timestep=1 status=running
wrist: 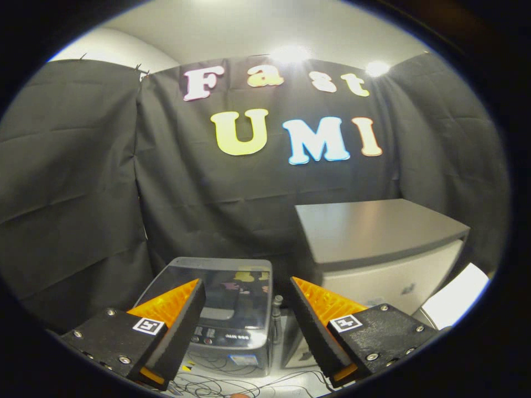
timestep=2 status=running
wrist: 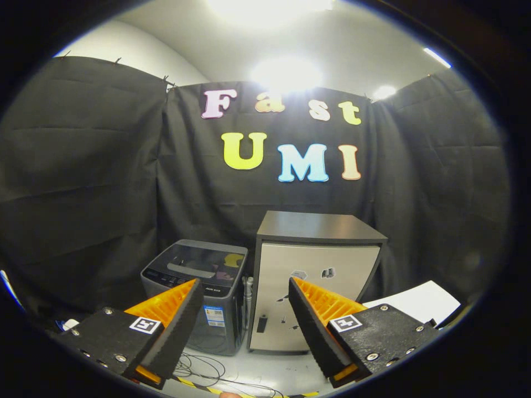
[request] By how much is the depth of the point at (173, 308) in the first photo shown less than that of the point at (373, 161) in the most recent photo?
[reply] 1155 millimetres
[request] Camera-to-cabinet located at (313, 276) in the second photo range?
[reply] 484 millimetres
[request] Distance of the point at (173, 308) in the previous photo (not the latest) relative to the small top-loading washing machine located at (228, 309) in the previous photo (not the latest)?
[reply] 367 millimetres
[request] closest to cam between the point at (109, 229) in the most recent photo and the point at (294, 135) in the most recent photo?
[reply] the point at (109, 229) in the most recent photo
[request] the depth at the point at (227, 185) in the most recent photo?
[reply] 1231 millimetres
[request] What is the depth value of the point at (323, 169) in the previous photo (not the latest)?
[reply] 989 millimetres
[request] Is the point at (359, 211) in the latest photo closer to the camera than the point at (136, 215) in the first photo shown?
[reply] nope
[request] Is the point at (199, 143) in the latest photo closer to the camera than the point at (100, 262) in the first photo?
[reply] nope
